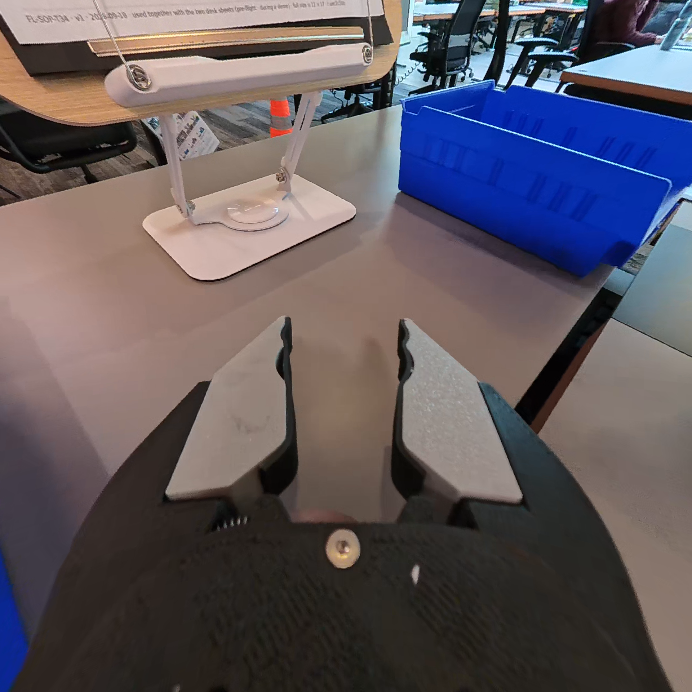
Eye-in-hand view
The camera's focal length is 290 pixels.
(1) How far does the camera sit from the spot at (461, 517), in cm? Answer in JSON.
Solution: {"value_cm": 6.3}
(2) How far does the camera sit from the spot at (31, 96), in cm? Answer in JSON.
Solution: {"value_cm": 16.1}
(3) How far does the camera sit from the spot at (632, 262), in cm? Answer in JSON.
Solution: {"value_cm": 33.9}
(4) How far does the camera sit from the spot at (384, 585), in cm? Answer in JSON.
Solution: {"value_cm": 4.5}
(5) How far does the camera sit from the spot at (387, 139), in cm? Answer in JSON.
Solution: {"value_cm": 55.5}
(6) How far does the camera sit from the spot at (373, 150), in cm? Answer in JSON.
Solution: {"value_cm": 51.8}
